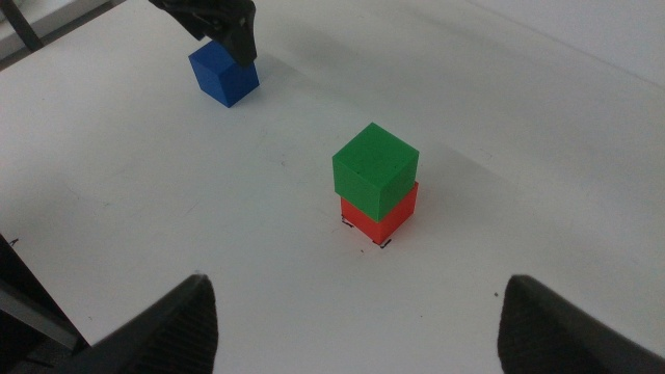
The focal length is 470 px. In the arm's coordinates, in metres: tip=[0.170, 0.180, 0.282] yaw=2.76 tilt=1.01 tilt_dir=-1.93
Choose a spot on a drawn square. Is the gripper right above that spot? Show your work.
Drawn square: pixel (375, 237)
Spot straight below the gripper: below the image
Offset right in the image ≈ 0.024 m
Offset up in the image ≈ 0.181 m
Image right, in the arm's axes = (cos(yaw), sin(yaw)) = (cos(2.76), sin(2.76)) = (-0.928, 0.372)
Image up, in the arm's axes = (-sin(yaw), cos(yaw)) = (-0.372, -0.928)
Move = offset right × image right + offset up × image up = 0.024 × (-0.928, 0.372) + 0.181 × (-0.372, -0.928) = (-0.090, -0.159) m
New position = tip + move = (0.170, 0.180) + (-0.090, -0.159) = (0.080, 0.021) m
Distance to move = √((-0.090)² + (-0.159)²) = 0.183 m
Lined up (within 0.02 m)? 0.183 ≥ 0.02, so no
